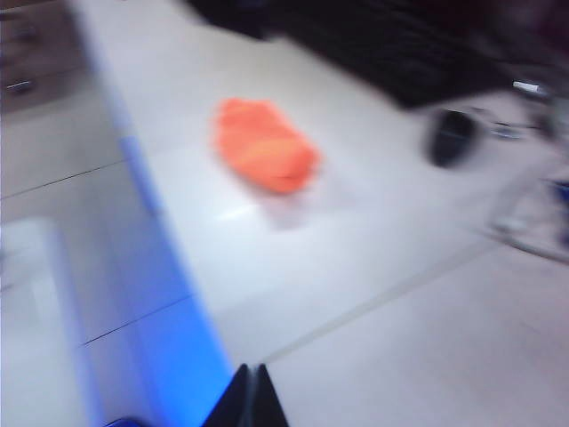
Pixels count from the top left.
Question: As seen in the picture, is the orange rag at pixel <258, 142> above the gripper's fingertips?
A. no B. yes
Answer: B.

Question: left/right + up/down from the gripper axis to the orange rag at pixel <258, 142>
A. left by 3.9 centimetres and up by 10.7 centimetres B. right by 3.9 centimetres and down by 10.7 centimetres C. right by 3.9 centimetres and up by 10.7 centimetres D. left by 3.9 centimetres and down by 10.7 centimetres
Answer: D.

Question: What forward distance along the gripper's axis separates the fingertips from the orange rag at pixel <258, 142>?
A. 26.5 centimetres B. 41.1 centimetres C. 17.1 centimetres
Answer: B.

